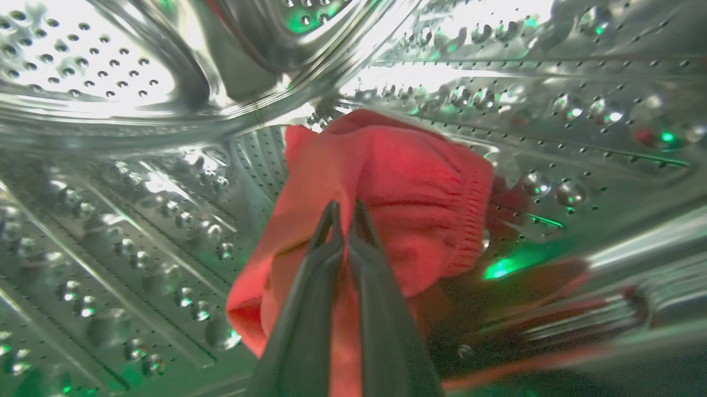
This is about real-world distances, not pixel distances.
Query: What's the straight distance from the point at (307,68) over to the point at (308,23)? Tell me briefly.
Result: 4.3 cm
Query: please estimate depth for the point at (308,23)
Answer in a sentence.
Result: Its depth is about 27.4 cm.
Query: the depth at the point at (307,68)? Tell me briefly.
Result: Around 29.8 cm.
